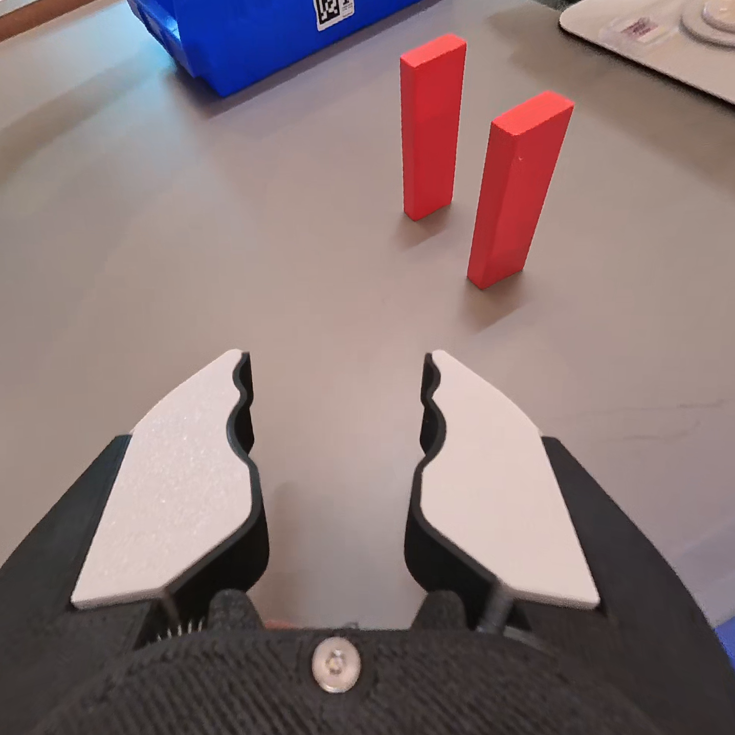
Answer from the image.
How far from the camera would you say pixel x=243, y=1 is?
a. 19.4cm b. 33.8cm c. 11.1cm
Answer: b
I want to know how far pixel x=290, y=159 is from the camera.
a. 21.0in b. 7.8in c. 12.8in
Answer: c
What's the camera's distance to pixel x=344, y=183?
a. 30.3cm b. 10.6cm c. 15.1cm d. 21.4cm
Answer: a
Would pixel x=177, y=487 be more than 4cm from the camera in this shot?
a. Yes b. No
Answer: a
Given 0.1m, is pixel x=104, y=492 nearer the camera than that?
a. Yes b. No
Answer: a
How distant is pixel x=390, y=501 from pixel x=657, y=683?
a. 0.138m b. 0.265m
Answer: a
